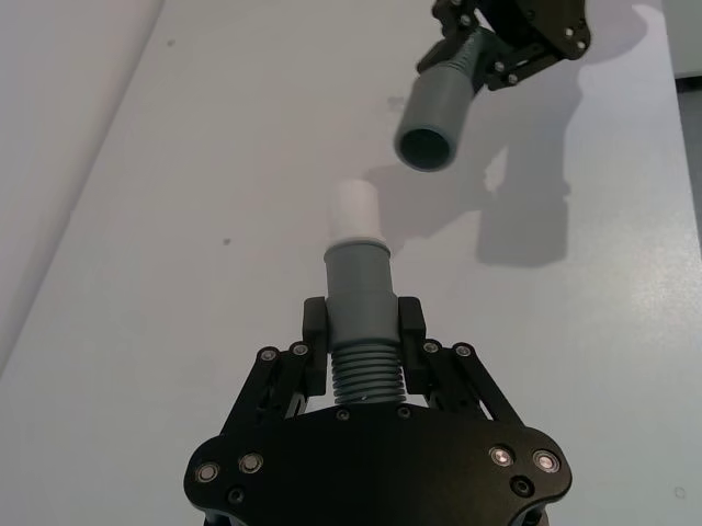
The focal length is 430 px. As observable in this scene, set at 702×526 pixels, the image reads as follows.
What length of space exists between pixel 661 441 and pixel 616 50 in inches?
13.45

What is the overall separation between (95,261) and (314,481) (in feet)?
1.045

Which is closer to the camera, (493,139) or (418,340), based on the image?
(418,340)

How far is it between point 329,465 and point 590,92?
40.6 cm

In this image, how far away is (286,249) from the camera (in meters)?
0.327

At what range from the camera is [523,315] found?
285 millimetres

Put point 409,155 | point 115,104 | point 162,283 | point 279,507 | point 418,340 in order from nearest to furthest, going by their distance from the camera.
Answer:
point 279,507
point 418,340
point 409,155
point 162,283
point 115,104

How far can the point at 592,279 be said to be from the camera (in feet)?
0.960

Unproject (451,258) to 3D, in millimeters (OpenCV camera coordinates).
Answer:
(73, -5, 312)

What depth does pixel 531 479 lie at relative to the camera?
8.9 centimetres

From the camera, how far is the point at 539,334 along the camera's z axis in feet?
0.910

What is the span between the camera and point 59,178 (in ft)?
1.294

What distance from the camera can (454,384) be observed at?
129 mm

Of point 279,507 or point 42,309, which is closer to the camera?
point 279,507

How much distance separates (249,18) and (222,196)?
25.9cm

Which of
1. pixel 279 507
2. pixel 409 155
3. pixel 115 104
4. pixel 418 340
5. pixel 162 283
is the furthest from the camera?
pixel 115 104

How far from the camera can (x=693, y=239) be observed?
11.78 inches

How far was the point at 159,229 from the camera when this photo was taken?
346 mm

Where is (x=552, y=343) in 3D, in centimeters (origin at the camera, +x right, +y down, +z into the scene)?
(12.9, 5.0, 27.4)

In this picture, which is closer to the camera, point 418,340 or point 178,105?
point 418,340

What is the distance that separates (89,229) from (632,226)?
42.2 centimetres

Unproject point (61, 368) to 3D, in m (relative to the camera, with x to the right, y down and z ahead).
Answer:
(-0.199, 0.072, 0.295)

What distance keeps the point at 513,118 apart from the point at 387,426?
13.45 inches
